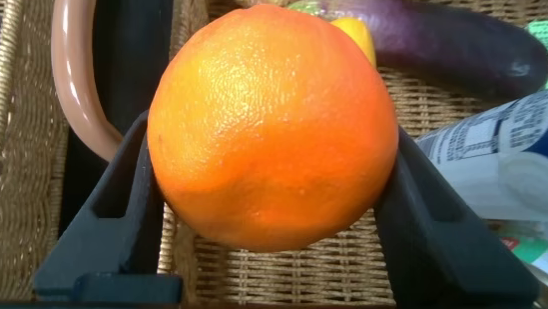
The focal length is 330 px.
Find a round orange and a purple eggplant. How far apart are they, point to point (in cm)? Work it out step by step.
Round orange: at (272, 129), depth: about 7.5 cm
Purple eggplant: at (451, 39), depth: about 18.6 cm
Gap in the image plane: about 12.7 cm
Depth gap = 18.6 - 7.5 = 11.1 cm
Total distance = sqrt(gap in the image plane^2 + depth gap^2) = sqrt(12.7^2 + 11.1^2) = 16.9 cm
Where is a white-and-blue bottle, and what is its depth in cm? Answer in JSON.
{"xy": [501, 149], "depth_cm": 12.2}
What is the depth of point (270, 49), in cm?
7.9
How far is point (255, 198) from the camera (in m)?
0.08
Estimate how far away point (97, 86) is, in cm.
23.8
